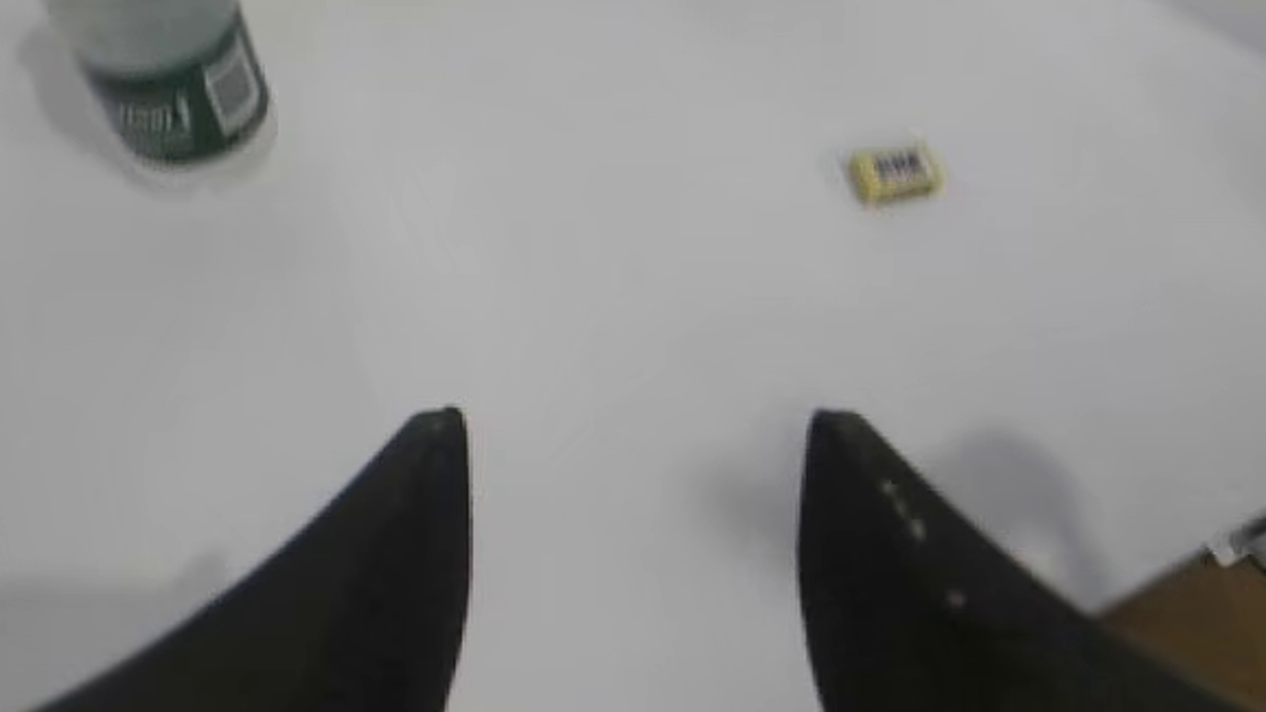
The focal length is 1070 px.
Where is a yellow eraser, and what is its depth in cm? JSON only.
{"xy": [885, 174], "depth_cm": 43.4}
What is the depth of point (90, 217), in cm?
41.5
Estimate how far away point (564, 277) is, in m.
0.411
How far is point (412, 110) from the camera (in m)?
0.452
